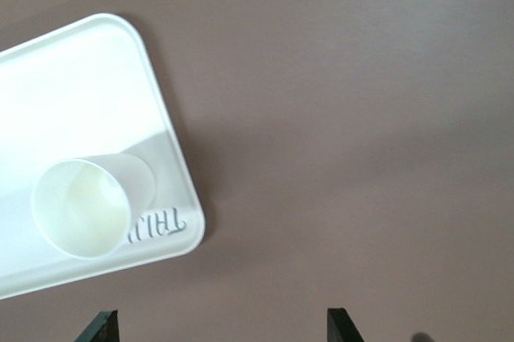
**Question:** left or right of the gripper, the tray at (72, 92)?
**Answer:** Left

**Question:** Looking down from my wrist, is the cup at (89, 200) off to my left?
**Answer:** Yes

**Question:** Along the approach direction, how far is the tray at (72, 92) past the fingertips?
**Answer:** Around 17.1 cm

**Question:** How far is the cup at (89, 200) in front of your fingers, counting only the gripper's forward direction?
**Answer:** Around 18.3 cm

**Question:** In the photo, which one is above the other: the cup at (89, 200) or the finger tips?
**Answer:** The cup at (89, 200)

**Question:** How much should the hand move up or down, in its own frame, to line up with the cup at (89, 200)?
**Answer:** 2.5 cm up

